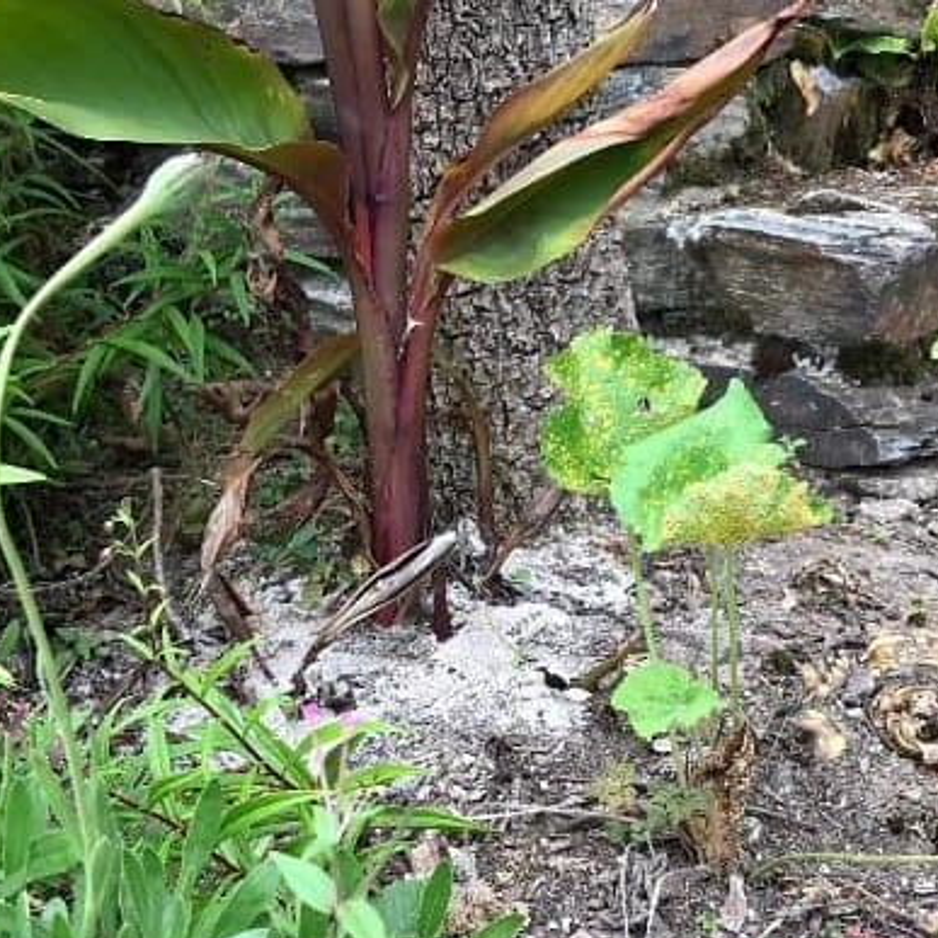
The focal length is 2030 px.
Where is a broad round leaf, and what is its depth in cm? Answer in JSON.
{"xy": [612, 405], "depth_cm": 131.1}
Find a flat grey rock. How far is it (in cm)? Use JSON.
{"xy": [868, 420], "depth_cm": 189.1}
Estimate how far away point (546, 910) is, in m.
1.305
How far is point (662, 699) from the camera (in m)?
1.182
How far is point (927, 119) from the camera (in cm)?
225.7
